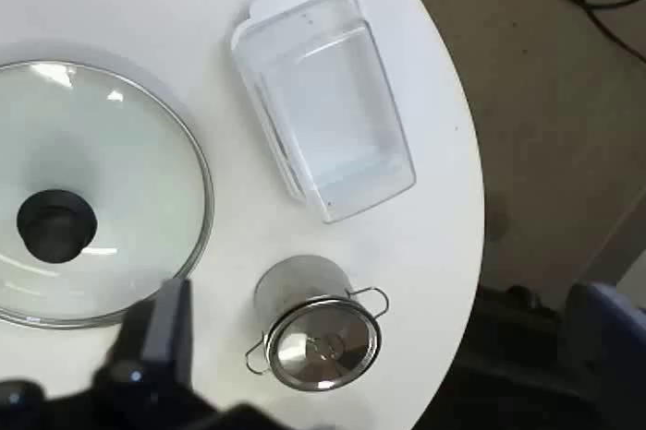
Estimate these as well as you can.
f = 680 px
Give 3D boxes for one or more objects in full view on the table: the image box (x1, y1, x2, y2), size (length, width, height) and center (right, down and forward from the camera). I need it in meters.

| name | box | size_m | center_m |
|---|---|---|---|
| small stainless steel pot | [245, 255, 390, 391] | [0.098, 0.093, 0.082] | [-0.007, 0.077, 0.562] |

